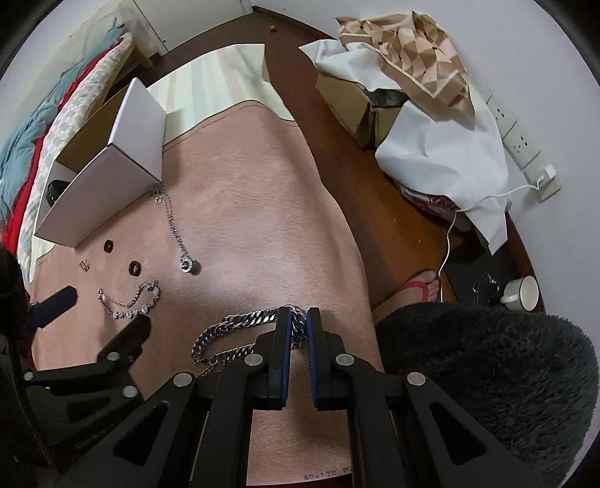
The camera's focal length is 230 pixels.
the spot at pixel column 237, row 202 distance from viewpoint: 6 inches
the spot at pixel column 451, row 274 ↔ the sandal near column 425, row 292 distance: 4 inches
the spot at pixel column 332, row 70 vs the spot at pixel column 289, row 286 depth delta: 14 inches
